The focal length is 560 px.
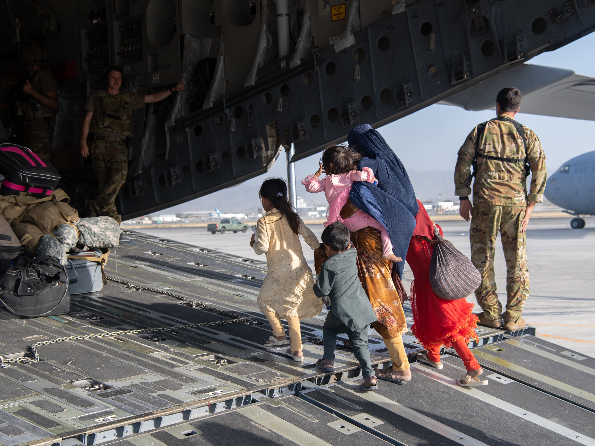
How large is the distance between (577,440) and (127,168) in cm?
598

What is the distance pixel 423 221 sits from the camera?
11.5 feet

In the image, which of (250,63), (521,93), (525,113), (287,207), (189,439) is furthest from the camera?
(525,113)

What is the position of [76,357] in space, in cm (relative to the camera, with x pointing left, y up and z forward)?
(134, -82, 342)

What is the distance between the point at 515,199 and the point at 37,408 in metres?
3.38

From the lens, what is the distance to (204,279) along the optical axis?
6.05 metres

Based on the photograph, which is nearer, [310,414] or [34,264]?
[310,414]

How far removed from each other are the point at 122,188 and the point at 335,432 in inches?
251

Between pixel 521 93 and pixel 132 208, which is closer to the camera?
pixel 521 93

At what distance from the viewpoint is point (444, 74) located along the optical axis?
18.5 feet

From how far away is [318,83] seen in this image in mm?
6460

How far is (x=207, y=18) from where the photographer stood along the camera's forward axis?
7445mm

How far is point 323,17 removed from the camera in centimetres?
637

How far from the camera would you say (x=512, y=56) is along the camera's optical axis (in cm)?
519

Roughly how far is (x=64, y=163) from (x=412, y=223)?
20.8 ft

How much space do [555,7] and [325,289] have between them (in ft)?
11.9

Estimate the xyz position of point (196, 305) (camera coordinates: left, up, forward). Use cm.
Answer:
(87, -71, 486)

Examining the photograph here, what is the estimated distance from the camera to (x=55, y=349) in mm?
3553

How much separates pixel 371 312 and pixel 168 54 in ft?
18.1

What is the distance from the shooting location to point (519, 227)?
418 cm

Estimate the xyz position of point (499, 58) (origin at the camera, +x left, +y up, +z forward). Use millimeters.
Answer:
(-1904, 1558, 5293)

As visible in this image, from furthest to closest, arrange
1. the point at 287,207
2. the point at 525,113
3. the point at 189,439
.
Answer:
the point at 525,113, the point at 287,207, the point at 189,439

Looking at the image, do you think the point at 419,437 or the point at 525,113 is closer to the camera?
the point at 419,437
